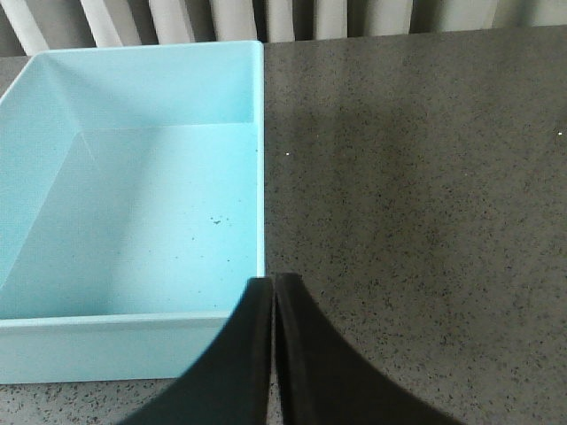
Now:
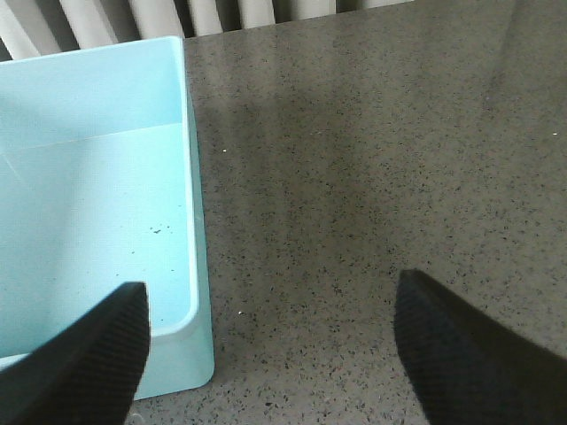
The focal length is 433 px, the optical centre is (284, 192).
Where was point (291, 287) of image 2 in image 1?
[342, 294]
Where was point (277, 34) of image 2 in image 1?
[348, 48]
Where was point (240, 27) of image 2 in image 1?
[312, 38]
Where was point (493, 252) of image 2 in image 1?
[554, 289]
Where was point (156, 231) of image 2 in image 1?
[216, 222]
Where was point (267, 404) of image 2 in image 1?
hidden
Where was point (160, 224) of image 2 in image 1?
[220, 216]
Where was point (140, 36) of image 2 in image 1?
[216, 37]
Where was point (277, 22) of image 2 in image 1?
[349, 36]
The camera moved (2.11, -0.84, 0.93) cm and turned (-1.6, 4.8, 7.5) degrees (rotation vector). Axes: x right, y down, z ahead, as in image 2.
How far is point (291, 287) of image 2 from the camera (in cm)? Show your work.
Same point in image 1: (342, 294)
Lens distortion: small
Without the rotation = (342, 294) rotated by (1.6, -4.8, -7.5) degrees = (317, 275)
Disparity in x = 317 - 291 = 26 px
Pixels from centre = 317 - 284 = 33 px
Depth = (focal length * move right - pixels from centre * move ahead) / disparity = (433 * 2.11 - 33 * 0.93) / 26 = (913.63 - 30.69) / 26 = 882.94 / 26 = 34.0 cm
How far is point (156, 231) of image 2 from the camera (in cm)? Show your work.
Same point in image 1: (216, 222)
Lens distortion: small
Without the rotation = (216, 222) rotated by (1.6, -4.8, -7.5) degrees = (182, 221)
Disparity in x = 182 - 156 = 26 px
Pixels from centre = 182 - 284 = -102 px
Depth = (focal length * move right - pixels from centre * move ahead) / disparity = (433 * 2.11 - (-102) * 0.93) / 26 = (913.63 - (-94.86)) / 26 = 1008.49 / 26 = 38.8 cm
